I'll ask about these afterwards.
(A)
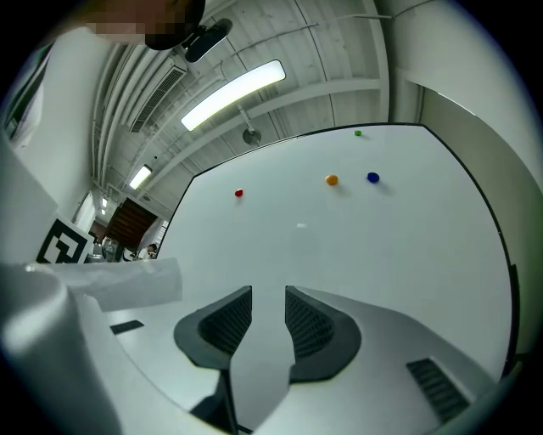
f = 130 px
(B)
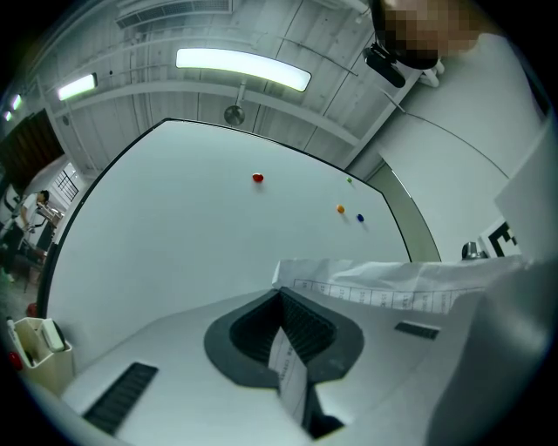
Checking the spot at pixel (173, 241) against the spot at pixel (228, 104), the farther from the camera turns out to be the spot at pixel (228, 104).
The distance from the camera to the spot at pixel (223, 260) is 21.4 cm.
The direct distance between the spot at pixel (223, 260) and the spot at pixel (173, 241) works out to 9.9 cm.
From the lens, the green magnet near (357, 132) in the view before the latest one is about 33.7 cm away.
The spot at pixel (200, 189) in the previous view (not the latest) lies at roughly 57.0 cm from the camera.
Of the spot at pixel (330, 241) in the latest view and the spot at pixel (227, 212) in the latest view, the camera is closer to the spot at pixel (227, 212) in the latest view.
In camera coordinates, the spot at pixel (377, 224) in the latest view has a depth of 46.4 cm.
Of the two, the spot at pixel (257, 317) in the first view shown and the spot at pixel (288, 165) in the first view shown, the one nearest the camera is the spot at pixel (257, 317) in the first view shown.
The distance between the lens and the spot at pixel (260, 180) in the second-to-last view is 40.1 cm.
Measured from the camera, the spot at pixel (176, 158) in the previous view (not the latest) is 170.7 cm away.
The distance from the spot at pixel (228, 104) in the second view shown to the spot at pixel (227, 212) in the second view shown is 158.9 cm.
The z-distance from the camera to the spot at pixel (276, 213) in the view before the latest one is 30.6 cm.
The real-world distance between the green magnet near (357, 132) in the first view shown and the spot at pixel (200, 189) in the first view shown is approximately 69.2 cm.
